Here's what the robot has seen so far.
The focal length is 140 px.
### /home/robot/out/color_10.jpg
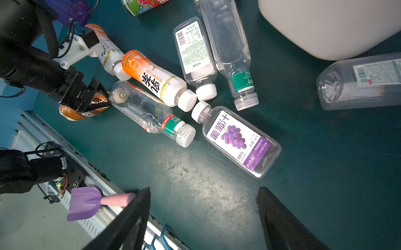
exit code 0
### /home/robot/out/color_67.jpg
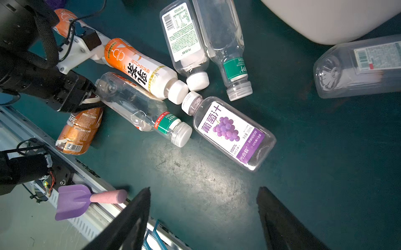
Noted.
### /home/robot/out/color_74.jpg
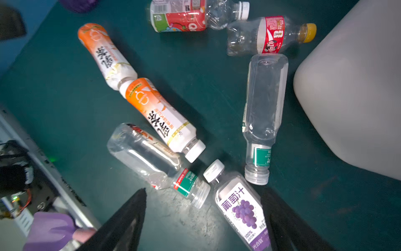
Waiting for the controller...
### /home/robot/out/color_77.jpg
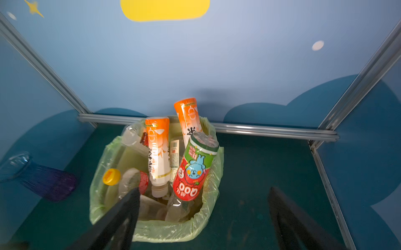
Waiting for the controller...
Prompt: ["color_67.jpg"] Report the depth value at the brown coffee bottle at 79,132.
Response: 0.30 m

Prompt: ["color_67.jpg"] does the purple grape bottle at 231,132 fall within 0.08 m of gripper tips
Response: No

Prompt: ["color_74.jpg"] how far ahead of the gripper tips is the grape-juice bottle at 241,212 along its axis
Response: 0.08 m

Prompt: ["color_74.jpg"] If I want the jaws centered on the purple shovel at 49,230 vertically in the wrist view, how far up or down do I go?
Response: 0.26 m down

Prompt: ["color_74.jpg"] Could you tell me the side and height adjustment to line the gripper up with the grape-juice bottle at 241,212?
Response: 0.07 m right, 0.15 m down

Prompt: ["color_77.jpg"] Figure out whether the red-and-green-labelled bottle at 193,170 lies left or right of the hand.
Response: Left

